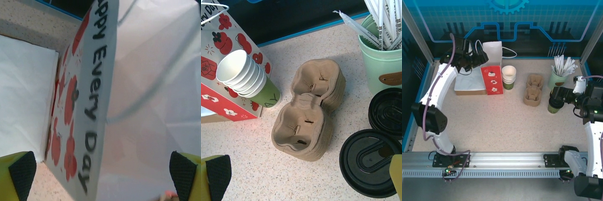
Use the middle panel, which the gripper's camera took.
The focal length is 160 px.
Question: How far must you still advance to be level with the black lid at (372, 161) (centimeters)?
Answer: 8.9 cm

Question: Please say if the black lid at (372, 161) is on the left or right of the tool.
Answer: right

